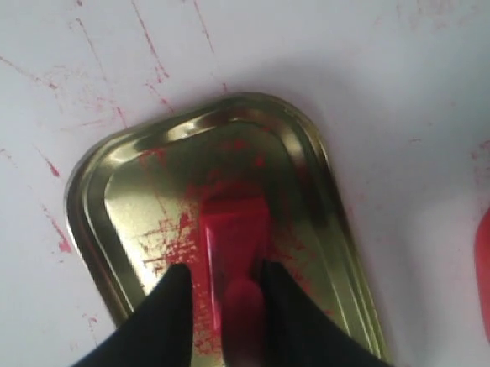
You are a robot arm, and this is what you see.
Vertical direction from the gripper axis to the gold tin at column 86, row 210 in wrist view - Up.
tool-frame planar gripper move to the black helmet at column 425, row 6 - Not in frame.
